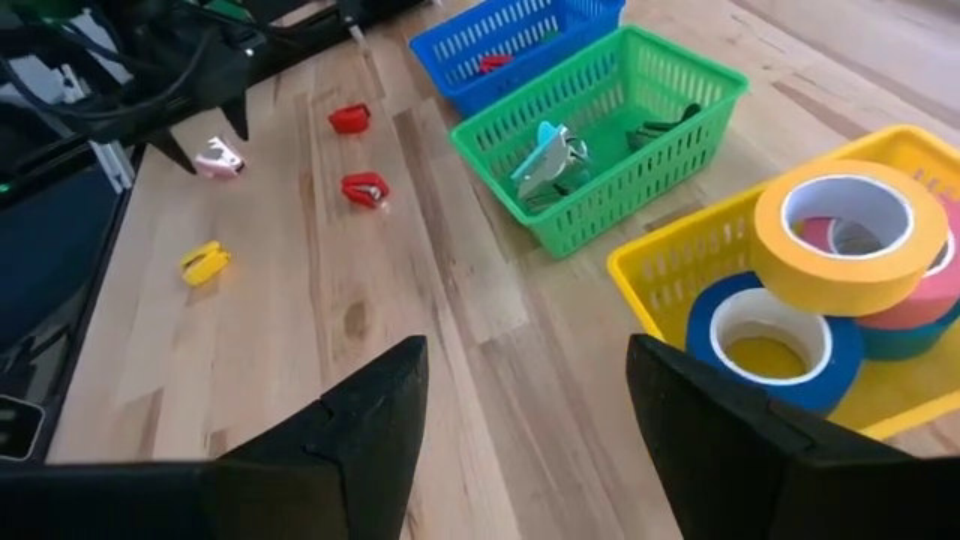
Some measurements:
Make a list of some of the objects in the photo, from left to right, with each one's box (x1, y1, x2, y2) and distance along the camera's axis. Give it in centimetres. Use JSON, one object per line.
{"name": "yellow mini stapler", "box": [180, 240, 231, 286], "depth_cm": 40.3}
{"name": "blue plastic basket", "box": [410, 0, 626, 117], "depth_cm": 45.5}
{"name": "green plastic basket", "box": [452, 27, 748, 258], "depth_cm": 35.2}
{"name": "yellow plastic basket", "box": [608, 126, 960, 440], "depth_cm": 24.4}
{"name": "blue tape roll", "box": [686, 273, 862, 414], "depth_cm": 20.5}
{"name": "orange tape roll", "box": [750, 160, 948, 316], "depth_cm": 17.3}
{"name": "pink tape roll", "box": [801, 201, 960, 330], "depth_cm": 18.1}
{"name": "blue tape roll", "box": [860, 302, 960, 362], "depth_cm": 20.8}

